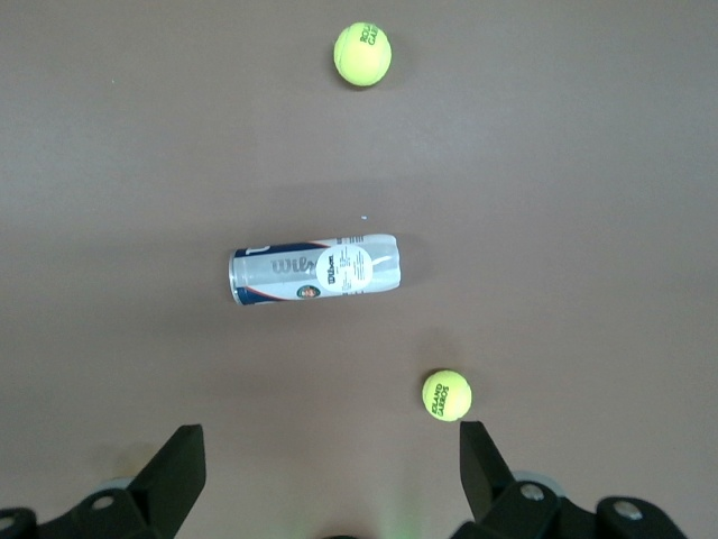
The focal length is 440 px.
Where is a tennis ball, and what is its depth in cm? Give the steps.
Pixel: (362, 49)
Opposite edges: (333, 54), (390, 54)
Size in pixels = 390 - 333 = 57 px
Real size ≈ 6.7 cm
Distance = focal length · real size / size in pixels = 440 · 6.7 / 57 = 51.7 cm
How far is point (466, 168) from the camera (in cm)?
57.9
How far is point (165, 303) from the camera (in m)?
0.61
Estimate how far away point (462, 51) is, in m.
0.55
